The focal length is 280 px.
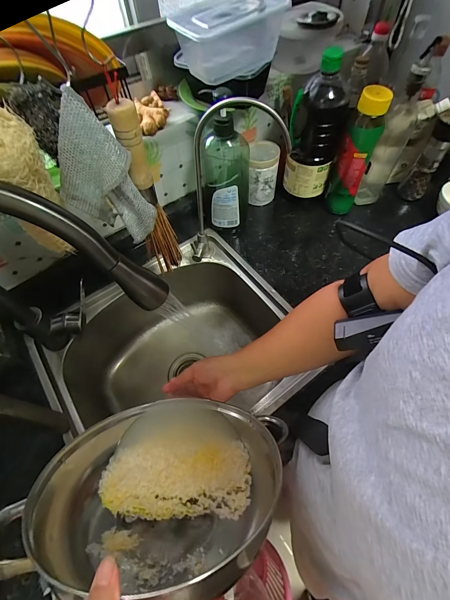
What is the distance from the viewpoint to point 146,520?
0.339 meters

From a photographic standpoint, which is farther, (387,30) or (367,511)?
(387,30)

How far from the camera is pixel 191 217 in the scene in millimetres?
685

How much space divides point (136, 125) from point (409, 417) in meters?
0.357

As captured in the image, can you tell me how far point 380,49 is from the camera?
2.064ft

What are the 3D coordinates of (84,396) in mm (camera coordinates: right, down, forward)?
(-337, 231, 678)

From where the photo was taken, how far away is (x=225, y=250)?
0.648 metres

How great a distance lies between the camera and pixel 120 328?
2.522ft

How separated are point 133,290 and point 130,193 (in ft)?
0.390

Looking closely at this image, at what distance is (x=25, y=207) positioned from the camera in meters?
0.257

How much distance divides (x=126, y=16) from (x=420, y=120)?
60.5cm

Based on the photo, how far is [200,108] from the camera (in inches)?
21.24

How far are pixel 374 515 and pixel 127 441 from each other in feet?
1.195

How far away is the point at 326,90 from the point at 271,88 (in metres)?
0.132

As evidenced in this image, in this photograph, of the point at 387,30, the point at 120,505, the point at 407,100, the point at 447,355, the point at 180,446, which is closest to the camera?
the point at 447,355

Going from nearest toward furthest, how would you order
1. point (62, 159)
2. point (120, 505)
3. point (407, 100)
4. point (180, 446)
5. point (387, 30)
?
point (62, 159)
point (120, 505)
point (180, 446)
point (407, 100)
point (387, 30)

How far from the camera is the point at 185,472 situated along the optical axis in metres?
0.390

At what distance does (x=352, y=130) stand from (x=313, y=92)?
10.5cm

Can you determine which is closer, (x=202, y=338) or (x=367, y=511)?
(x=367, y=511)

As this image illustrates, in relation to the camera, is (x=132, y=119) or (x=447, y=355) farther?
(x=132, y=119)

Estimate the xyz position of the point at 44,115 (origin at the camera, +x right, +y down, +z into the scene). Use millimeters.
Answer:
(-172, -175, 268)

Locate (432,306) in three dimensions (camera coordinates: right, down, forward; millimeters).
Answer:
(141, 4, 192)

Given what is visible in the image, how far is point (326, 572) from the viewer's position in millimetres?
303
